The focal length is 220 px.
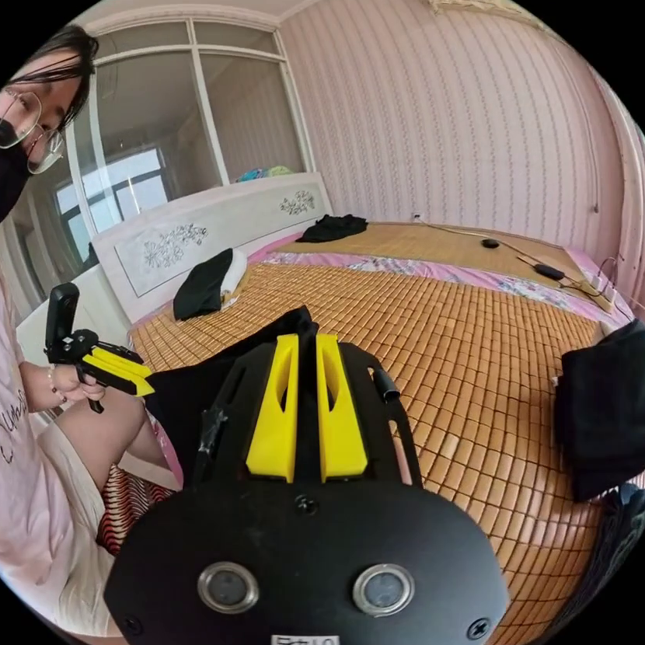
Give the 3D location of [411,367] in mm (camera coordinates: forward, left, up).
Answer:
(461, -201, -98)

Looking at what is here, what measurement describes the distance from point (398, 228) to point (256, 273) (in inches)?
45.55

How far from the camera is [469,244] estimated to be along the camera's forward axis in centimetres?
111.0

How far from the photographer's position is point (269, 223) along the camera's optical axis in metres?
1.69

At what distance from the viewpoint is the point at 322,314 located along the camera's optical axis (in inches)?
28.17

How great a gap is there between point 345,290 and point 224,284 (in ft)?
1.69

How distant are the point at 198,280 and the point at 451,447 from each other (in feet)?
3.65

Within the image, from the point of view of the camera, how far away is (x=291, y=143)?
1.82m

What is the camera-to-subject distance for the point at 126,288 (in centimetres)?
100.8

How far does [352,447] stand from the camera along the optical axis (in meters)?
0.06

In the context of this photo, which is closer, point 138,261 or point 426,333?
point 426,333

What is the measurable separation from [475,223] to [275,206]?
168.3 cm

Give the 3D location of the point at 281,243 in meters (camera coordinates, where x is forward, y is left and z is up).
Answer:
(1.772, 0.341, 0.674)

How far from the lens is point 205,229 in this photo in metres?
1.33

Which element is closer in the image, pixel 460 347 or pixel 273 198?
pixel 460 347

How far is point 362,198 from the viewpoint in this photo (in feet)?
6.38

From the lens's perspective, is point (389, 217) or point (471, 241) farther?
point (389, 217)
